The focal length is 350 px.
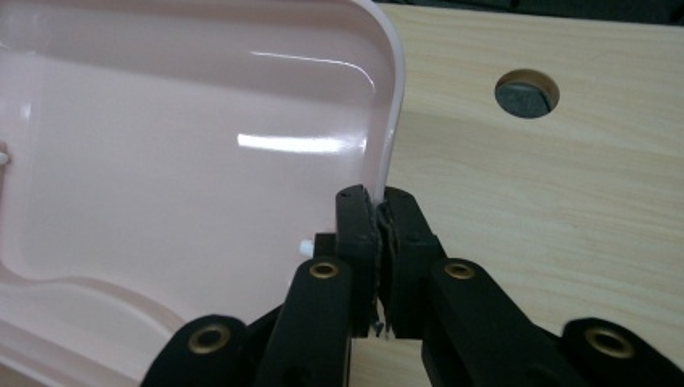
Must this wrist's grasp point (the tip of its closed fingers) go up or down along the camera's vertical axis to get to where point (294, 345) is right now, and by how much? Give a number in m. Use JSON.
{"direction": "down", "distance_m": 0.017}

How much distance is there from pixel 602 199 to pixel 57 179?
0.36m

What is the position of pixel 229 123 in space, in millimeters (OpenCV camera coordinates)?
(-59, -37, 186)

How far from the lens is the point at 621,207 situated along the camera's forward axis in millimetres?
243

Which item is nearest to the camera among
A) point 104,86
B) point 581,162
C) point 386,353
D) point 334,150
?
point 334,150

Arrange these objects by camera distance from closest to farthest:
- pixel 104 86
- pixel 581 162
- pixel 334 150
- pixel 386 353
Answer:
pixel 334 150
pixel 104 86
pixel 386 353
pixel 581 162

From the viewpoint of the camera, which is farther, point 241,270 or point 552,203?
point 552,203

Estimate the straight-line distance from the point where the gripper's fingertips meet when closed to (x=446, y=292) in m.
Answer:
0.05

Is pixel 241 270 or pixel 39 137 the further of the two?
pixel 39 137

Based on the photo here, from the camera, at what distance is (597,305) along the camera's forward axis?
0.22 metres

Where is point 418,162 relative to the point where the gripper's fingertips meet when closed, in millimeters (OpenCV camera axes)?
(53, -31, 169)

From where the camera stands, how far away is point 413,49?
1.061ft

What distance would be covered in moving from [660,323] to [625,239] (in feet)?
0.17

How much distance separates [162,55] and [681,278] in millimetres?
342

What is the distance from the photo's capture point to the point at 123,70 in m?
0.20

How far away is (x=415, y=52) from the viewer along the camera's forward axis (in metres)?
0.32

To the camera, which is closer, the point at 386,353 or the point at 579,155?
the point at 386,353

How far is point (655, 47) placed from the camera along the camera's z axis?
0.28 metres

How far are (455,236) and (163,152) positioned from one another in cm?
20.0

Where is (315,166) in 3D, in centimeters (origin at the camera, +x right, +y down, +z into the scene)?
(-1.3, -1.3, 17.4)

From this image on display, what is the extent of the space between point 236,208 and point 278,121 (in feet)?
0.17

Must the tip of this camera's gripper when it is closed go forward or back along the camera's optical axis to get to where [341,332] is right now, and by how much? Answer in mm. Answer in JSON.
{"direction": "back", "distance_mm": 56}

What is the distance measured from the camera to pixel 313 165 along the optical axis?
175mm

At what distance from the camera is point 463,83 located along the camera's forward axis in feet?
0.99

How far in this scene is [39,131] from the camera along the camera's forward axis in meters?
0.21

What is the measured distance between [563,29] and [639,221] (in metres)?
0.18

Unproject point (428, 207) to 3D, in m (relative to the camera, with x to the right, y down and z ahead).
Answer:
(0.066, 0.011, 0.267)
